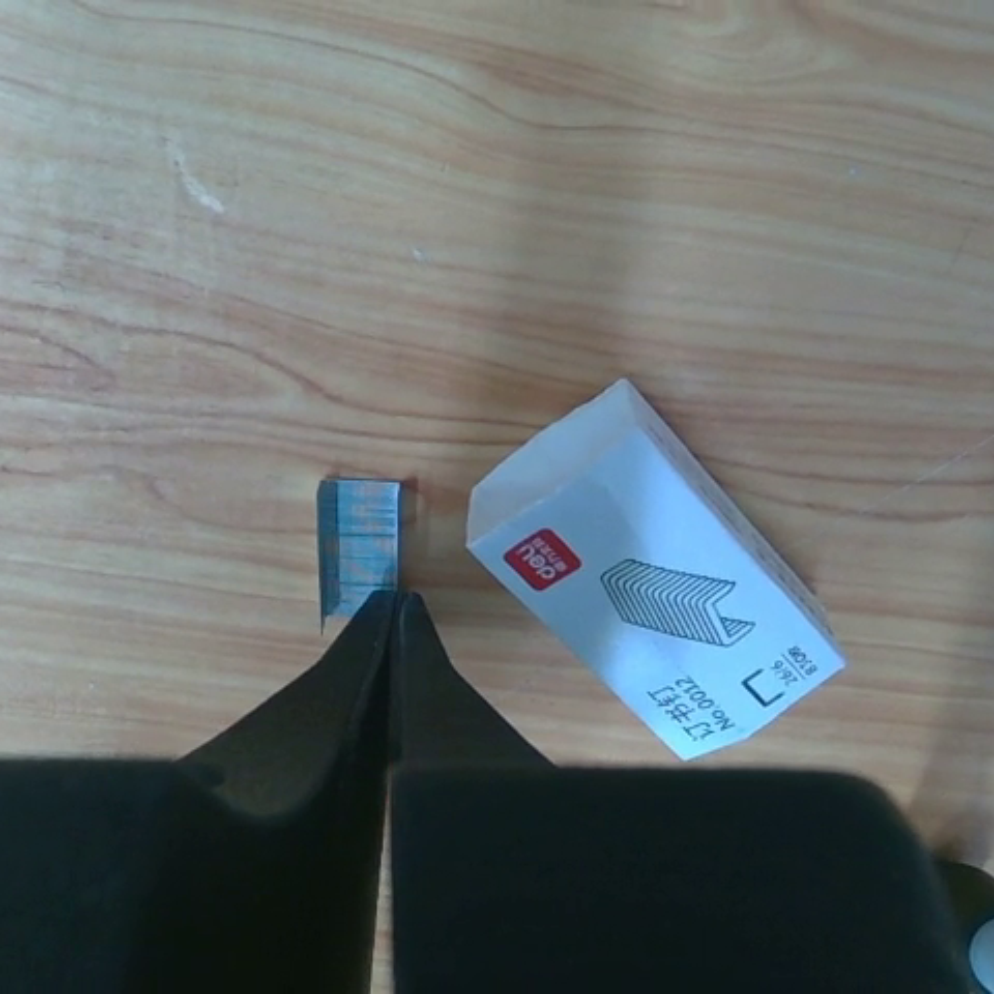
How broad is the small white box?
Answer:
1.2 inches.
Give an estimate of the overall length of the small white box.
Answer:
2.2 inches.
Distance of the small white box from the lens?
Answer:
4.9 inches.
